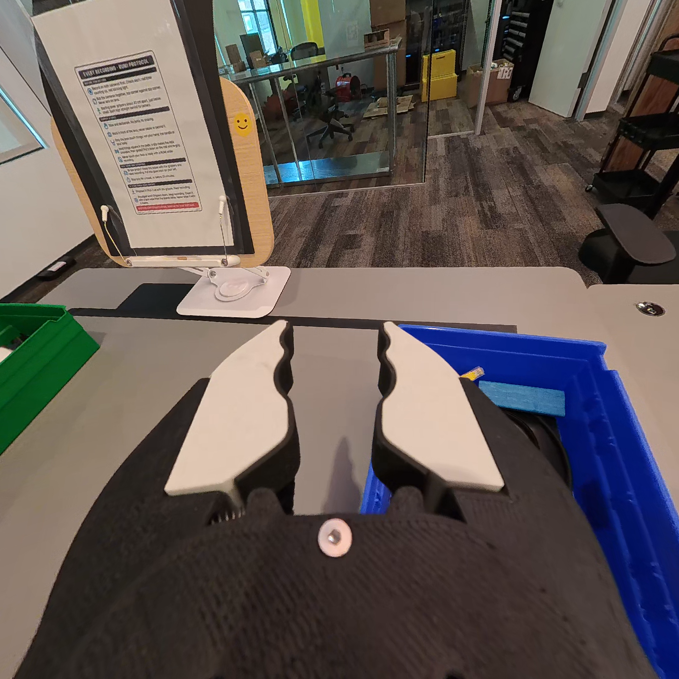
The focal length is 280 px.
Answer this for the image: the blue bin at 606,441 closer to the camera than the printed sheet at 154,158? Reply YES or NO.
YES
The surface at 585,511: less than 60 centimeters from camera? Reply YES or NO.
YES
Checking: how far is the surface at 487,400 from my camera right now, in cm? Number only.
8.4
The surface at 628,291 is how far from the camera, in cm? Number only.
50.0
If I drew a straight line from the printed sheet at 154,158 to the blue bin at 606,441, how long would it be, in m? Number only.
0.642
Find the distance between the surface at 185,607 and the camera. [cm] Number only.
4.2
